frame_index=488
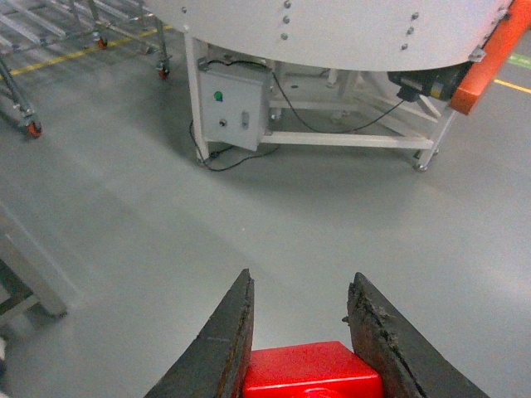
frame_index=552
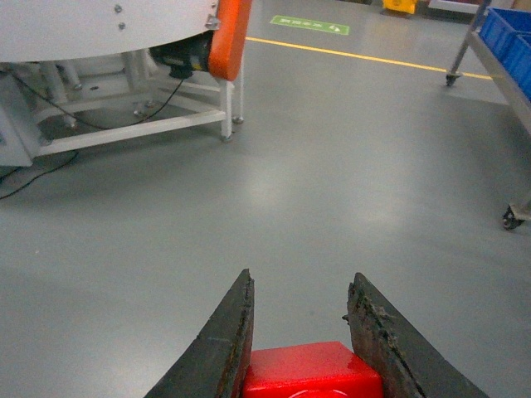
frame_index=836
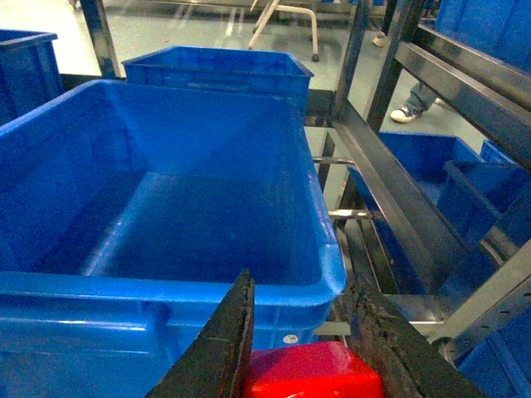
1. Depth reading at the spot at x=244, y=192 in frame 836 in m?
0.599
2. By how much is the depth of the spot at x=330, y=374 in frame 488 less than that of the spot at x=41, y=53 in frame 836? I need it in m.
0.752
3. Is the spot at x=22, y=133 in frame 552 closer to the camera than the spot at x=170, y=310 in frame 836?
Nope.
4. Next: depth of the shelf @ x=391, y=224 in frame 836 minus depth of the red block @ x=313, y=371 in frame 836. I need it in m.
0.499
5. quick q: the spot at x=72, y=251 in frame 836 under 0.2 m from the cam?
Nope.
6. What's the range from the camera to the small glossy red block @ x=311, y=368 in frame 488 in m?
0.079
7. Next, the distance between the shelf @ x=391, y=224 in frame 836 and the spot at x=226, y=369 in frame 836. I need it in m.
0.554
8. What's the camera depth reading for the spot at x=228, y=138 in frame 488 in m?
1.461
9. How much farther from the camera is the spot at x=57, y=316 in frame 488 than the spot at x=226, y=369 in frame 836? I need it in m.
1.016
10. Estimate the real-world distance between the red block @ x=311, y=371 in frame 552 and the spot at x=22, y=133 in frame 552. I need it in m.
1.543
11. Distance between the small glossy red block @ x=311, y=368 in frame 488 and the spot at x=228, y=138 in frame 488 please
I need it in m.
1.436
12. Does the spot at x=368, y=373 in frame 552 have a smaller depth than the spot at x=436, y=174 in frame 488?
Yep.
